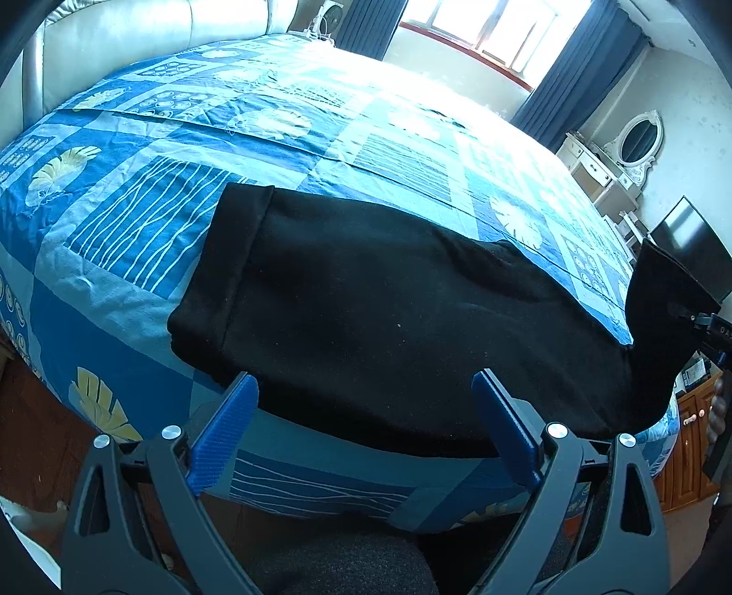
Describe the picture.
A black garment lies on a bed with a blue patterned cover, with gripper jaws in the foreground and a window, curtains and an oval mirror in the background.
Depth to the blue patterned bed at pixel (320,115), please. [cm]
41.6
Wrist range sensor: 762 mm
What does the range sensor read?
762 mm
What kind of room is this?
It's a bedroom.
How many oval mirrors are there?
There is one oval mirror.
